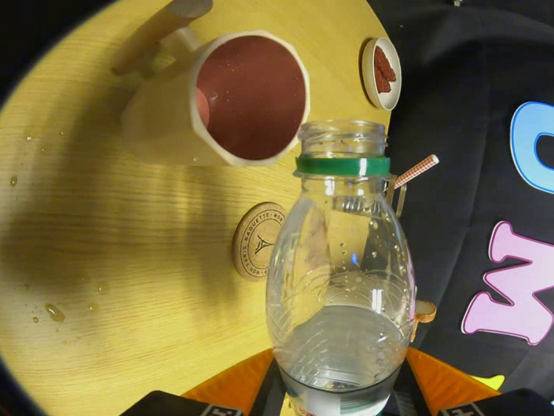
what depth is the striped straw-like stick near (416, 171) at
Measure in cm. 31.9 cm
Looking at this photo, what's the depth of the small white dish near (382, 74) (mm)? 473 mm
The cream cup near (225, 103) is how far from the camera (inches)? 7.3 in
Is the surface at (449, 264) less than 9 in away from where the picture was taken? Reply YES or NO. NO
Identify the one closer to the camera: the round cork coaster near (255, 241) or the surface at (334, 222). The surface at (334, 222)
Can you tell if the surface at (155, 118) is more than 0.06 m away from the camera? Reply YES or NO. YES
